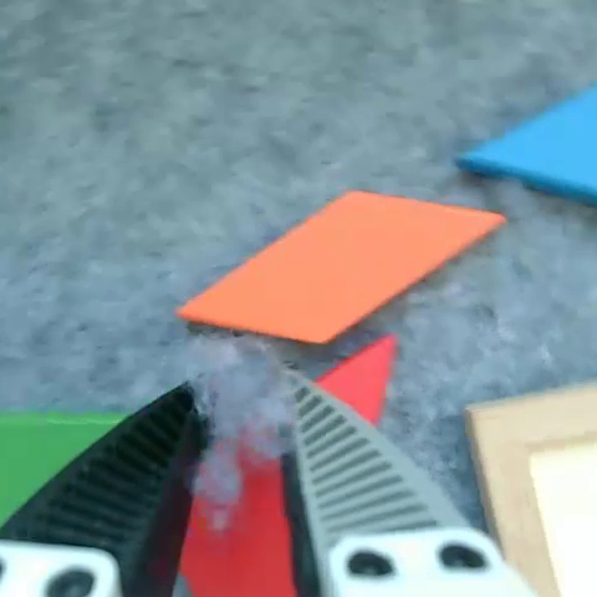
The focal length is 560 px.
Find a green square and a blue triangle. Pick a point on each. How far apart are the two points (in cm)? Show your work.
Green square: at (36, 467), depth ~ 12.8 cm
Blue triangle: at (576, 149), depth ~ 11.9 cm
Difference in the image plane ~ 13.6 cm
Depth difference = 12.8 - 11.9 = 0.9 cm
Total distance = sqrt(difference in the image plane**2 + depth difference**2) = sqrt(13.6**2 + 0.9**2) = 13.6 cm
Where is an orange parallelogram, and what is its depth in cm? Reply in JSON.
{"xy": [346, 264], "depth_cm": 12.2}
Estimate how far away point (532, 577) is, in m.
0.117
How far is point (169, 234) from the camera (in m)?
0.137
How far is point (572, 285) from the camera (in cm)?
12.6
